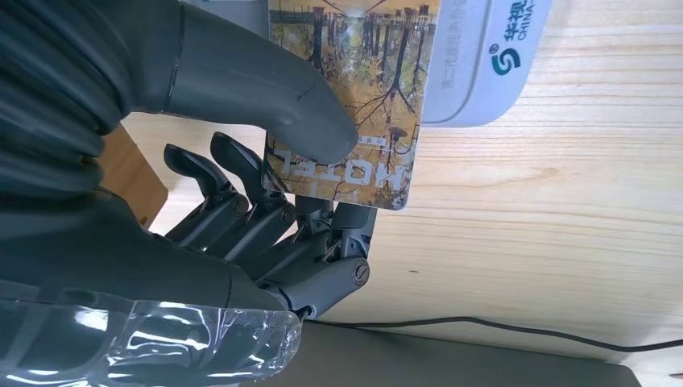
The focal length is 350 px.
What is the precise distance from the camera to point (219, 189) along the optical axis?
172 millimetres
